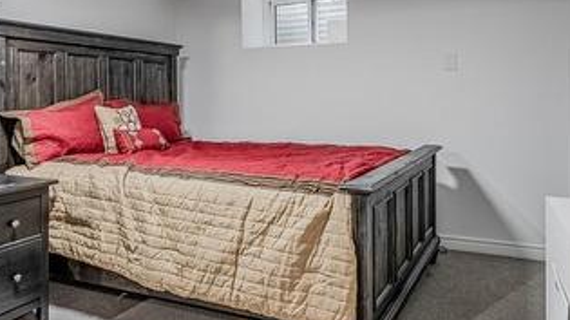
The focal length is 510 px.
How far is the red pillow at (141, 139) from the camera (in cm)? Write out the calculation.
Endpoints: (114, 141), (166, 139)
True span ≈ 34.3 cm
Span in the image = sqrt((166 - 114)^2 + (141 - 139)^2) = 52 px
Depth = focal length * true span / span in the image = 510 * 34.3 / 52 = 336.4 cm
